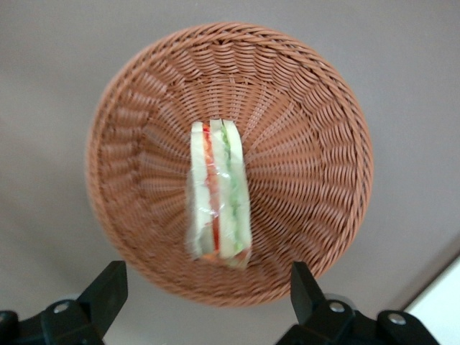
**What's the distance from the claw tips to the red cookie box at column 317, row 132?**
I don't see any red cookie box in this image.

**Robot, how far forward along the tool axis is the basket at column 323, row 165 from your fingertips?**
Looks like 15.8 cm.

